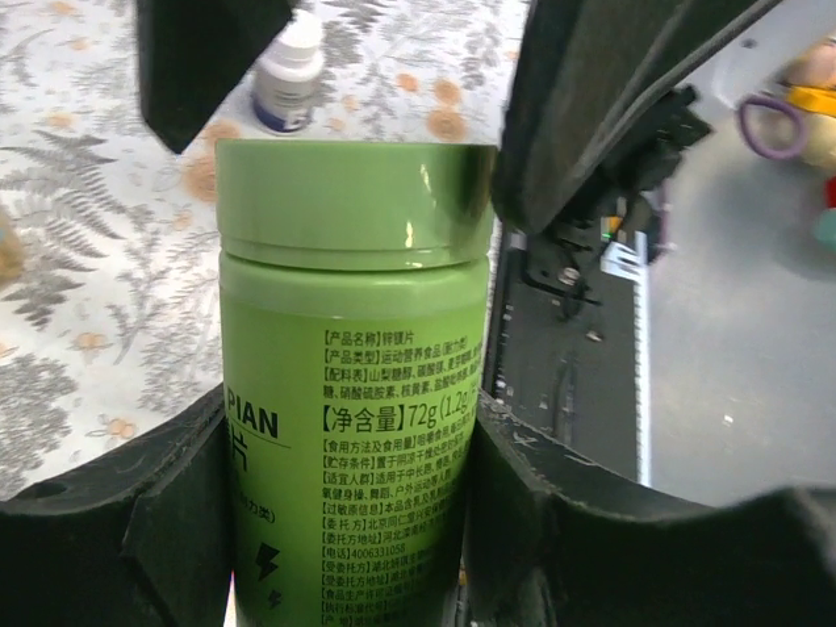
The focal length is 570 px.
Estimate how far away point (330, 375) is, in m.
0.09
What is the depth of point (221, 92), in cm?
13.8
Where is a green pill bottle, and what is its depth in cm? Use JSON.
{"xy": [356, 220], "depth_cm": 8.0}
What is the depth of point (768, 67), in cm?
34.5
